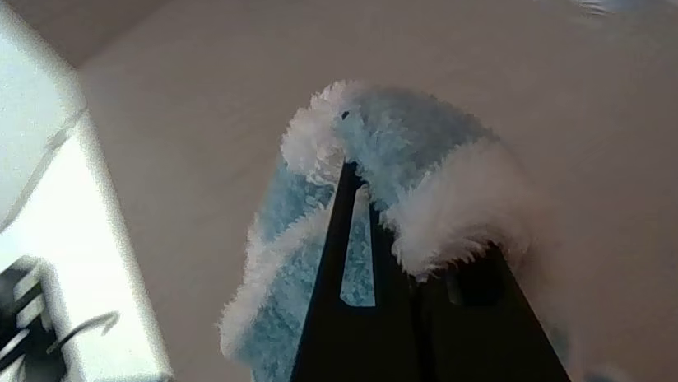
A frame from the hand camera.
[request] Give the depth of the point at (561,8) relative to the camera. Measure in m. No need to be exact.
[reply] approx. 0.47 m
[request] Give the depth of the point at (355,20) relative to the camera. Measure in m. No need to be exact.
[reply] approx. 0.59 m
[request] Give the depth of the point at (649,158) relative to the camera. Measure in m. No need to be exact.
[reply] approx. 0.36 m
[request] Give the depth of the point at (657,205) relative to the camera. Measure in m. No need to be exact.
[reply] approx. 0.34 m
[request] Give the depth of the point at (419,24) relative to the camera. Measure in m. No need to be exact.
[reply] approx. 0.54 m
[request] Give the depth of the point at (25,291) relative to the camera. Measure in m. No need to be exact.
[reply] approx. 0.69 m
